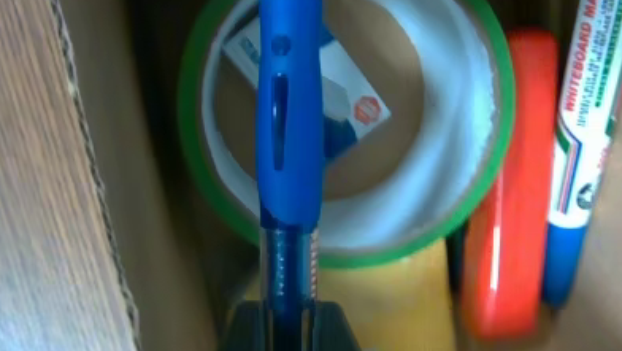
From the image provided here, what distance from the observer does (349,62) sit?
16.4 cm

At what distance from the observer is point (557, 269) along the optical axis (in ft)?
0.59

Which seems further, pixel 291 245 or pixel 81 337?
pixel 81 337

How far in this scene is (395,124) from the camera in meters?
0.18

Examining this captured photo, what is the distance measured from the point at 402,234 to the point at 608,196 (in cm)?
7.1

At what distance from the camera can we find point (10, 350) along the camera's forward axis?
185 millimetres

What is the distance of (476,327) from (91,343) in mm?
138

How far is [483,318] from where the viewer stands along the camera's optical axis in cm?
17.9

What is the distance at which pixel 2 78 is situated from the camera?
167 mm

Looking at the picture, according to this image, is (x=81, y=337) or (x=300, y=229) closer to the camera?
(x=300, y=229)

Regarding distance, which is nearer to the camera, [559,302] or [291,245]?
[291,245]

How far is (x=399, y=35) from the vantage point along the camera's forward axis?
0.560 feet

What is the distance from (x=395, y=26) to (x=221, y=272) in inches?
4.06

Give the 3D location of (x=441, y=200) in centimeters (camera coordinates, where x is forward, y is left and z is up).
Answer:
(14.6, -3.6, -0.7)

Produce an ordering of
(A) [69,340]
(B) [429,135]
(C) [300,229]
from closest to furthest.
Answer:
(C) [300,229]
(B) [429,135]
(A) [69,340]

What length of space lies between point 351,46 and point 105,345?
139mm

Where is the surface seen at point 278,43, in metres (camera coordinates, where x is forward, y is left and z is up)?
(0.079, 0.005, 0.021)

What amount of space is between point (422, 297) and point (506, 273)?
0.101ft

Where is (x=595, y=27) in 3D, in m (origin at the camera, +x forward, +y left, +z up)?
(0.131, -0.073, 0.038)

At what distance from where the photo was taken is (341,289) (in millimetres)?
180

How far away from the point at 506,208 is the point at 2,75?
0.560 ft

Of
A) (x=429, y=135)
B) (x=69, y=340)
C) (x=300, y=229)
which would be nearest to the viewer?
(x=300, y=229)

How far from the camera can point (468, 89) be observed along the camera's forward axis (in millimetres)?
147
